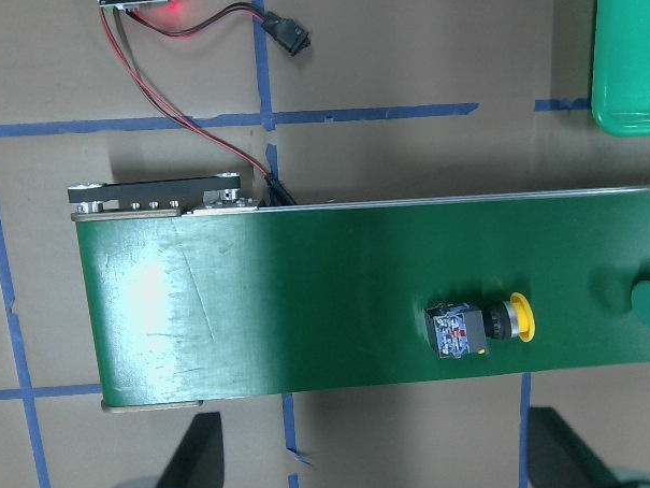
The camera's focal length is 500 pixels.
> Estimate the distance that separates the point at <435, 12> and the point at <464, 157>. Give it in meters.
0.125 m
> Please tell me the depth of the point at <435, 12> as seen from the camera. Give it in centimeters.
41.8 cm
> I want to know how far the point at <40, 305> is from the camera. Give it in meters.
0.451 m
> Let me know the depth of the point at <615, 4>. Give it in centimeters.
42.1 cm
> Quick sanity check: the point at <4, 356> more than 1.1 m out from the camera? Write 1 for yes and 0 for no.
0
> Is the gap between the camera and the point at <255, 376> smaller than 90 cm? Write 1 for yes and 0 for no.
1
